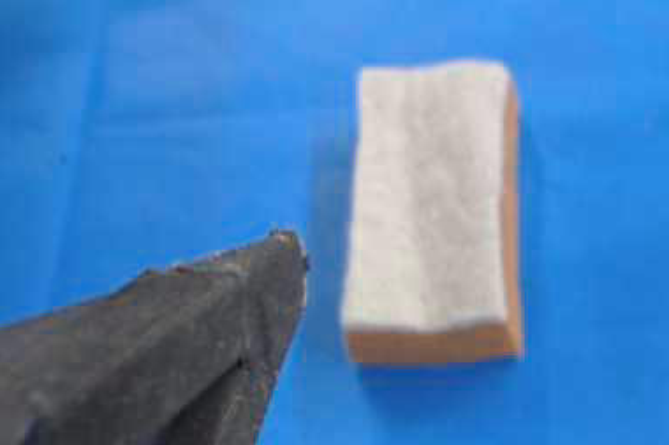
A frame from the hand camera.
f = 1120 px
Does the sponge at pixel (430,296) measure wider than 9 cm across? No.
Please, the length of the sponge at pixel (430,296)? 10.7 cm.
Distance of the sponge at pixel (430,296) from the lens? 36.0 cm.
